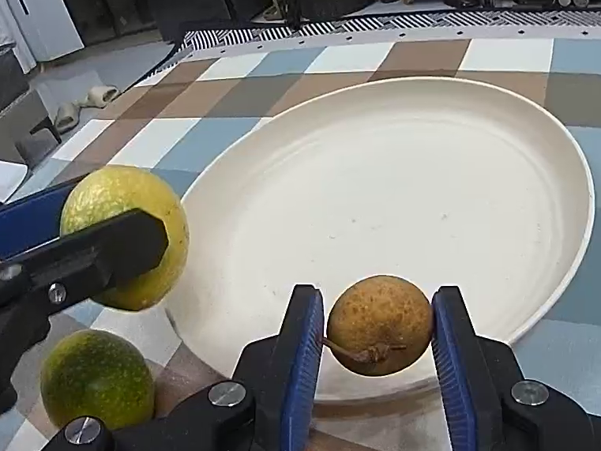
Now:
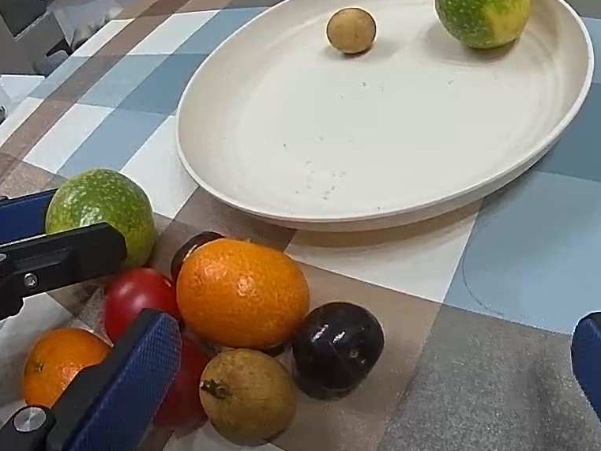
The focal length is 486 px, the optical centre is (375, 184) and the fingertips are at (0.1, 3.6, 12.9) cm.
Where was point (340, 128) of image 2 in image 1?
[334, 273]
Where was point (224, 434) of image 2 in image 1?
out of view
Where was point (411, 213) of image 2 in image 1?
[416, 386]
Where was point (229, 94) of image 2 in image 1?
[216, 228]
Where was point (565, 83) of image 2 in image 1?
[565, 217]
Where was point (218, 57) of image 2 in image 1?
[202, 185]
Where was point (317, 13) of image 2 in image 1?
[302, 133]
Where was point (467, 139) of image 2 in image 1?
[466, 287]
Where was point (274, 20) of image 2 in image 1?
[258, 142]
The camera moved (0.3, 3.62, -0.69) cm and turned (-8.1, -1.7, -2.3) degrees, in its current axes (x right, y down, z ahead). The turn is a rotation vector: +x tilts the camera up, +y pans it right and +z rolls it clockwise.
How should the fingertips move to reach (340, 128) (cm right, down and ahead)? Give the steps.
In image 1: (334, 273)
Lens distortion: small
Corrected for the turn = (334, 273) rotated by (8.1, 1.7, 2.3) degrees = (347, 202)
Shift in y = 202 − 128 = 74 px
Pixels from centre = 202 − 184 = 18 px
Depth = (focal length × move down − pixels from centre × move ahead) ÷ shift = (486 × 3.62 − 18 × (-0.69)) ÷ 74 = (1759.32 − (-12.42)) ÷ 74 = 1771.74 ÷ 74 = 23.9 cm
Right of the camera = (x − centre x) × depth ÷ focal length = (340 − 375) × 23.9 ÷ 486 = -1.7 cm
Down from the camera = (y − centre y) × depth ÷ focal length = (128 − 184) × 23.9 ÷ 486 = -2.8 cm
From the fingertips = (right, down, depth) − fingertips = (-1.7, -2.8, 23.9) − (0.1, 3.6, 12.9) = (-1.8, -6.4, 11.0) cm
Is that point where the fingertips would close? no
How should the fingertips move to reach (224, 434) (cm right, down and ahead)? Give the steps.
In image 1: out of view, so can't triangulate
Depth by eye ≈ 12.9 cm
Right of the camera ≈ -4.6 cm
Down from the camera ≈ 7.7 cm
From the fingertips = (right, down, depth) − fingertips = (-4.6, 7.7, 12.9) − (0.1, 3.6, 12.9) = (-4.7, 4.1, 0.0) cm
Is that point where the fingertips would close? no
